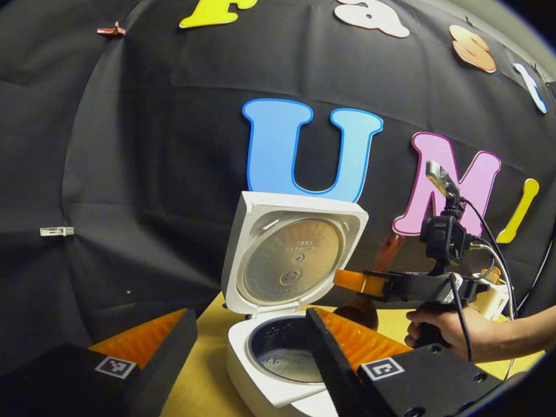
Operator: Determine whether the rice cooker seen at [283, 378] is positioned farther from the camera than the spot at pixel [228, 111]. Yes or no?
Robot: no
